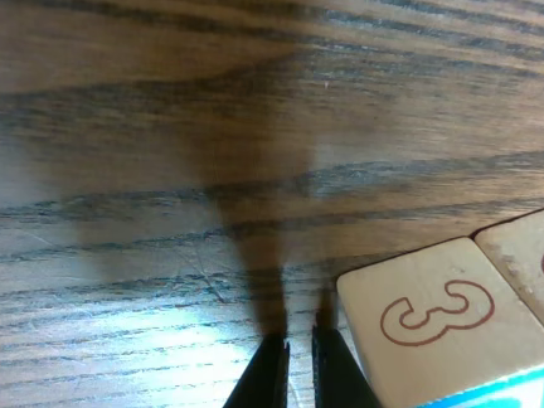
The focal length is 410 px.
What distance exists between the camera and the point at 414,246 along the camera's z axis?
84 mm

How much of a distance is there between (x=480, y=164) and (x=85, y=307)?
0.267 ft

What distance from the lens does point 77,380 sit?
0.095 meters

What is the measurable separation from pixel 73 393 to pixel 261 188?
6.9 centimetres

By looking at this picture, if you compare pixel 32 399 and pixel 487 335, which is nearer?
pixel 487 335

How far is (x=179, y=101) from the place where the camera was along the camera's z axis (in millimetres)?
62

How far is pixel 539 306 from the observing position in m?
0.066

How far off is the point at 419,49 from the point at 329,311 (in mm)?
57

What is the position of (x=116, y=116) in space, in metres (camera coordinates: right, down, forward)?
(-0.023, -0.013, 0.062)

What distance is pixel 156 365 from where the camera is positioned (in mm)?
95

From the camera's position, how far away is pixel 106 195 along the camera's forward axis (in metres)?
0.069

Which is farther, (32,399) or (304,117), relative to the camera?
(32,399)

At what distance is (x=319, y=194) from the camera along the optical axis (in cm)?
7.4

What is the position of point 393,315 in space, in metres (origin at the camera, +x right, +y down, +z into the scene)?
(0.022, 0.020, 0.073)

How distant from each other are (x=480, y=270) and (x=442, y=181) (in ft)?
0.059

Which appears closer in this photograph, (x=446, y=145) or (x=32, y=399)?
(x=446, y=145)

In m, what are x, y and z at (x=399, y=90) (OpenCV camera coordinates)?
(0.020, -0.018, 0.064)

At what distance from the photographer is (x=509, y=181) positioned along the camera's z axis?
7.7cm

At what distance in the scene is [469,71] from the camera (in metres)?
0.064

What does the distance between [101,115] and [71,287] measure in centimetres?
3.6
